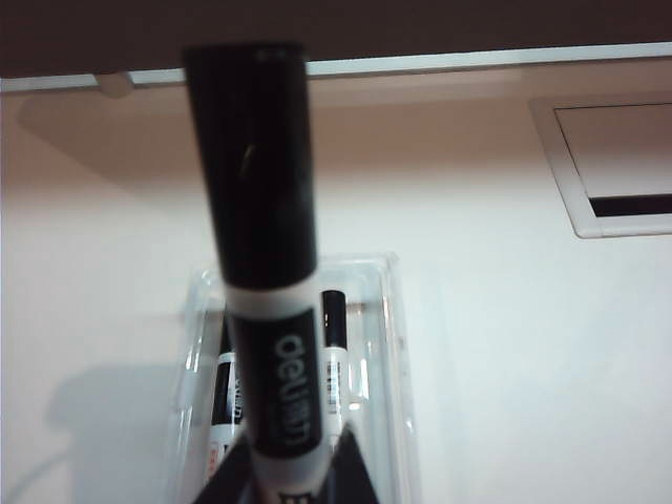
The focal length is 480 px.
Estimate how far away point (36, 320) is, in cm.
26.2
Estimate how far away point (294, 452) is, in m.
0.076
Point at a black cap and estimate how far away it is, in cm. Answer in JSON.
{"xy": [248, 95], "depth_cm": 5.1}
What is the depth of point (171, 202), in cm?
30.4
